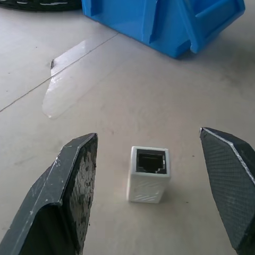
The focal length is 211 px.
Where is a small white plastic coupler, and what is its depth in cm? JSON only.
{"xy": [149, 173], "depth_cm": 10.4}
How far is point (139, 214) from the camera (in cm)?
12.3
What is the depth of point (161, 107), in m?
0.180
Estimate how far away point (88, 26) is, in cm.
26.4
